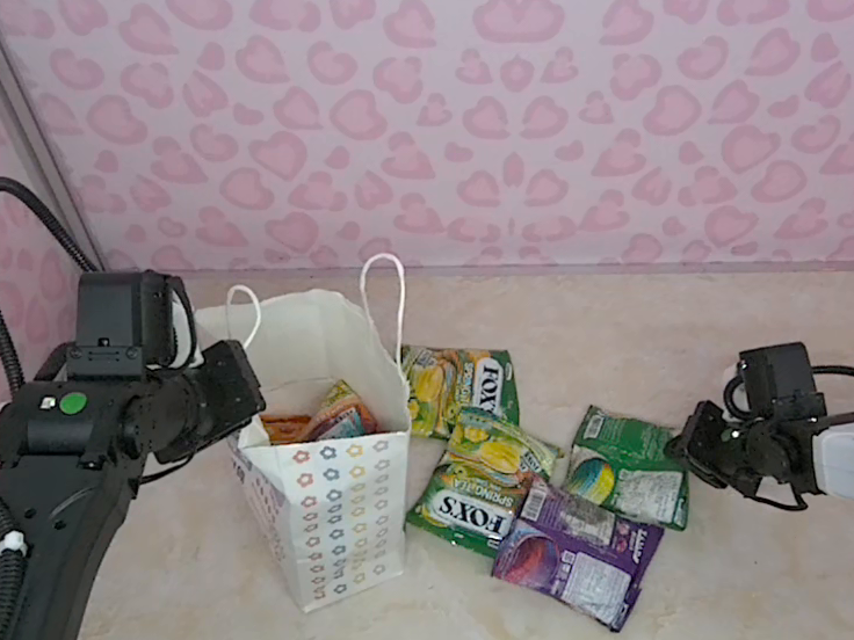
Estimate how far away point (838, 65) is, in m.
1.034
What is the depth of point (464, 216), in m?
1.199
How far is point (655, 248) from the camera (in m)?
1.250
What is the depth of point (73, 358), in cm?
56.6
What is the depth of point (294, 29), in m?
0.988
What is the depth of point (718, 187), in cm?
116.9
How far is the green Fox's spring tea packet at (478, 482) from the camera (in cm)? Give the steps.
Real size ~ 10.6 cm
Edges: (436, 463), (521, 501)
Apparent size = sqrt((521 - 436)**2 + (501 - 463)**2) = 93 px
Focal length ~ 870 px
Depth = focal length * real size / apparent size = 870 * 10.6 / 93 = 99.2 cm
